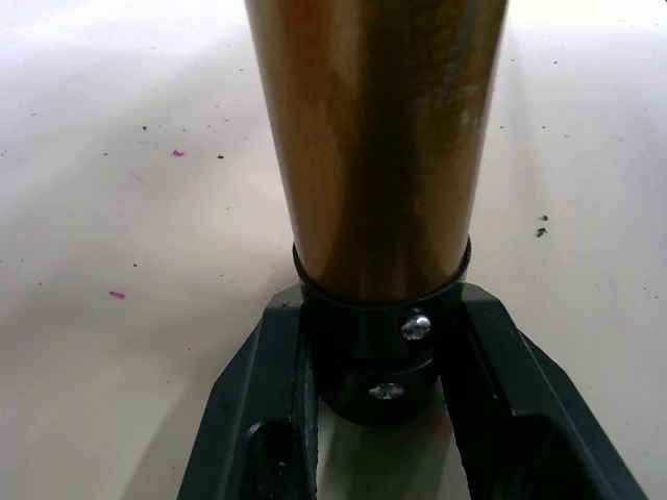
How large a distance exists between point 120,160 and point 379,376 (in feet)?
0.47

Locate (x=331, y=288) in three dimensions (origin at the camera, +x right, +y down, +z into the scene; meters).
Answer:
(-0.001, 0.006, 0.066)

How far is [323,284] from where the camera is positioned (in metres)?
0.07

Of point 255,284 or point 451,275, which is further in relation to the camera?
point 255,284

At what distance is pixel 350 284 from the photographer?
0.207 ft

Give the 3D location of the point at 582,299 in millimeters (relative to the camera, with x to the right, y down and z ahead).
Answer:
(69, 14, 116)

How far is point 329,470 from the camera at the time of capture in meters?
0.09

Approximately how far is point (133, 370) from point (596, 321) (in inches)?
4.73

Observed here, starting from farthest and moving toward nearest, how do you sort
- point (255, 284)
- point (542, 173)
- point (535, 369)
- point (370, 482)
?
point (542, 173)
point (255, 284)
point (370, 482)
point (535, 369)

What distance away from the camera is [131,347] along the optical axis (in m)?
0.10

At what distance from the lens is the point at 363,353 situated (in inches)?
2.82

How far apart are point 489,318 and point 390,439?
0.04m

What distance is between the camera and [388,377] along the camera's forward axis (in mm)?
74

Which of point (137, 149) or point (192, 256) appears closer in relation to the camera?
point (192, 256)

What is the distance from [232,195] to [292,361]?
9.6 cm

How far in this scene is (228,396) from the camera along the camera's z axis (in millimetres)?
62

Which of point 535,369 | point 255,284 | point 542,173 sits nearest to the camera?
point 535,369

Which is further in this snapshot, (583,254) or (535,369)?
(583,254)

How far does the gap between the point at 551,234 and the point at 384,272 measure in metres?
0.10

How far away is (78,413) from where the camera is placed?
93 millimetres

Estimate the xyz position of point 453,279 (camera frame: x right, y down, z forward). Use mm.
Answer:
(19, 5, 67)

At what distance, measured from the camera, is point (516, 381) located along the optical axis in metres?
0.06

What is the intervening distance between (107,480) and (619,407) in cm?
11.2
